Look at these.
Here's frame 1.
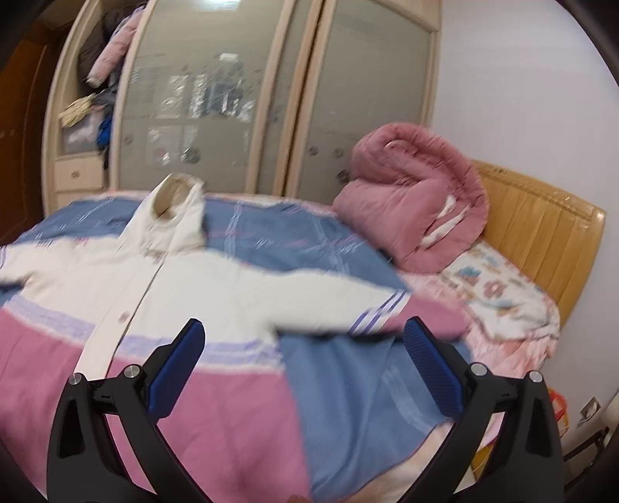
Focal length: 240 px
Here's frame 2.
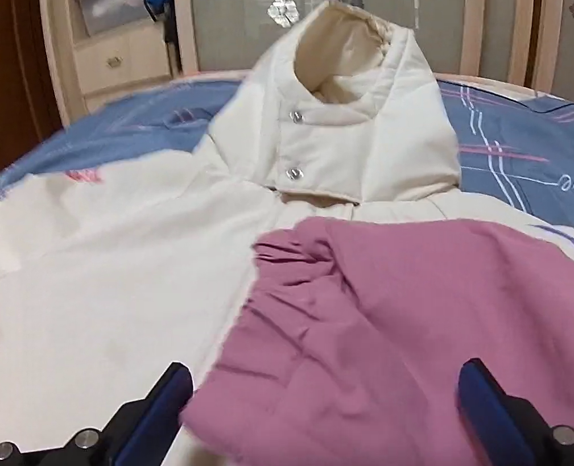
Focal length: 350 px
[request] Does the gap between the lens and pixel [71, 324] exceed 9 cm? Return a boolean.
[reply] true
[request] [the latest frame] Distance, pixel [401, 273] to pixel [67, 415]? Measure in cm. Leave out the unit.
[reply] 17.4
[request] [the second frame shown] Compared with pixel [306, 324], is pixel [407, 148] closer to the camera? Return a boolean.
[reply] false
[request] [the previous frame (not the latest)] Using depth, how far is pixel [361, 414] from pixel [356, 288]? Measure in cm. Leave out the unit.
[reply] 26.9
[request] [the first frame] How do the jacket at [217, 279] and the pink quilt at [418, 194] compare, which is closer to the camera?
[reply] jacket
